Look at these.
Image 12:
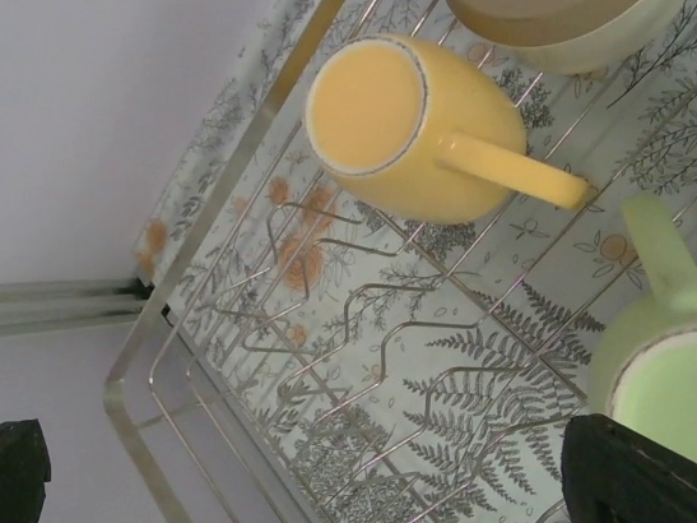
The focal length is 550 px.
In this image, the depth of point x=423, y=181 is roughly 0.224 metres.
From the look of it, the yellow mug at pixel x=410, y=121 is 0.207 metres from the camera.
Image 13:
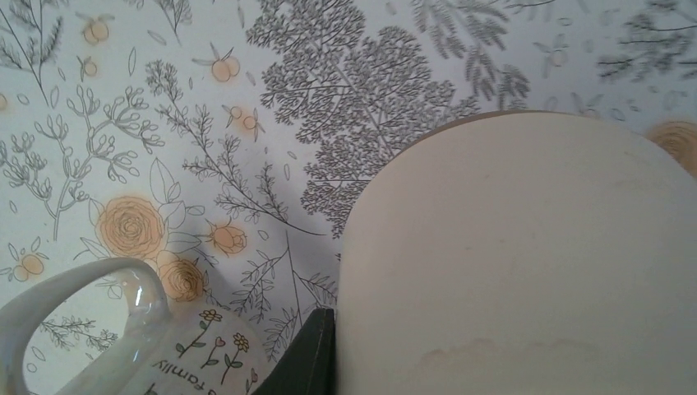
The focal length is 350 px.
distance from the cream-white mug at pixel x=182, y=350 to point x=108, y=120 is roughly 0.128 metres
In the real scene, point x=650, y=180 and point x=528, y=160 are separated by 0.022 metres, point to point.
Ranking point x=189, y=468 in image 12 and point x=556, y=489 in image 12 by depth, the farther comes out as point x=189, y=468 in image 12.
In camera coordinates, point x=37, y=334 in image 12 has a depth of 0.430 metres.
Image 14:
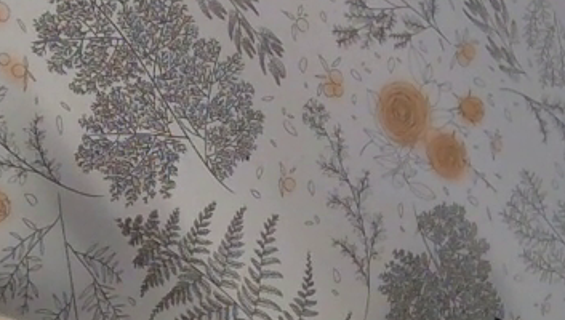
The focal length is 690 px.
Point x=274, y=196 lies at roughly 0.384 metres from the camera.
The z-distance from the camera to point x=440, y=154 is 0.445 metres.
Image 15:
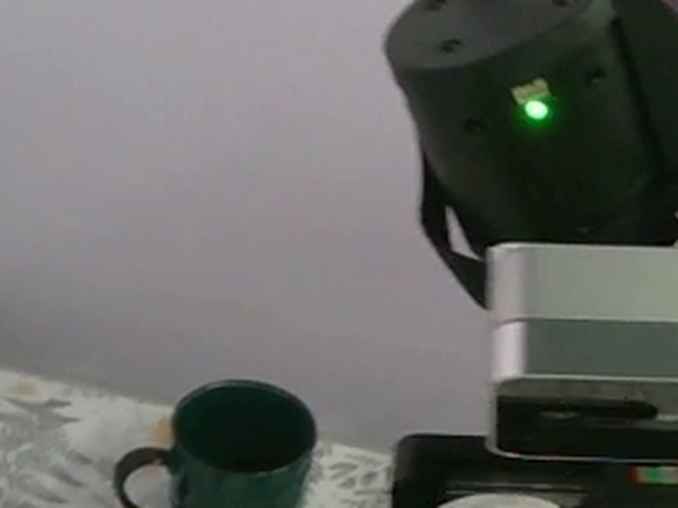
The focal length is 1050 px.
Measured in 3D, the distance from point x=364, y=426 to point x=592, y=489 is 0.638 metres.
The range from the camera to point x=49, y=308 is 0.831 metres.
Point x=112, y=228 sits 0.786 metres from the camera.
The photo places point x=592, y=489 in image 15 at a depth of 0.200 metres.
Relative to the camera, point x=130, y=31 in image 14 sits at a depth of 0.351 metres.
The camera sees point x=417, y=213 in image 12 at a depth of 0.257 metres.
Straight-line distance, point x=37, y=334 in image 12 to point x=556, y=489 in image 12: 0.390 metres.
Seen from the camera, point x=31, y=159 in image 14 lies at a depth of 0.319 metres.
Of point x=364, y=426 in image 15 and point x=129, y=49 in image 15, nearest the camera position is point x=129, y=49 in image 15.
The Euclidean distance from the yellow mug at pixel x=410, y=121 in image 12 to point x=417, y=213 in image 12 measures 0.059 metres.
